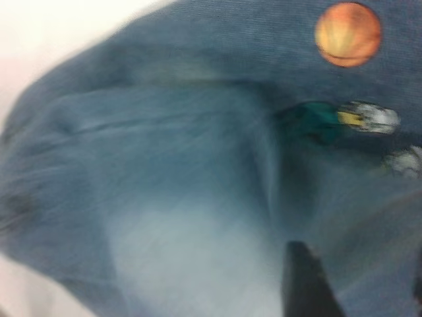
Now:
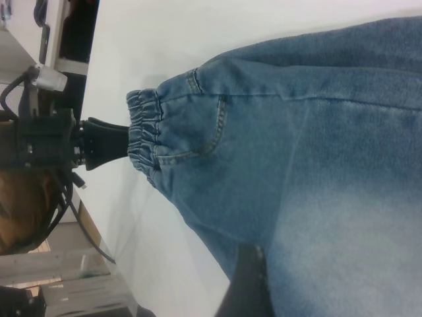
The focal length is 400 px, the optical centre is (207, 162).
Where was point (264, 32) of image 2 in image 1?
[59, 57]
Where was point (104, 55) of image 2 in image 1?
out of view
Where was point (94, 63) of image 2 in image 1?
out of view
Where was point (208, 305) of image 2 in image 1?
out of view
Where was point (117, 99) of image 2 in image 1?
out of view
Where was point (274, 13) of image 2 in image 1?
[61, 37]
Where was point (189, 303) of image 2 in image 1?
out of view
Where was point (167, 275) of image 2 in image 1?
out of view
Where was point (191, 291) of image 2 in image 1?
out of view
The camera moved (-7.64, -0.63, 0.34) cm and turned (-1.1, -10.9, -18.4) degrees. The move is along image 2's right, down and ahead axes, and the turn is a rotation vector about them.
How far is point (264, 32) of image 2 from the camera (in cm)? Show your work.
In image 1: (59, 57)
Lens distortion: small
Corrected for the turn = (59, 57) rotated by (1.1, 10.9, 18.4) degrees = (179, 25)
Shift in x = 179 - 264 = -85 px
Pixels from centre = 179 - 207 = -28 px
Depth = (focal length × move right - pixels from centre × move ahead) / shift = (400 × (-7.64) - (-28) × 0.34) / (-85) = (-3056 - (-9.52)) / (-85) = -3046.48 / (-85) = 35.8 cm
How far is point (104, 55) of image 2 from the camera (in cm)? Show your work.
In image 1: out of view, so can't triangulate
Depth ≈ 68.2 cm
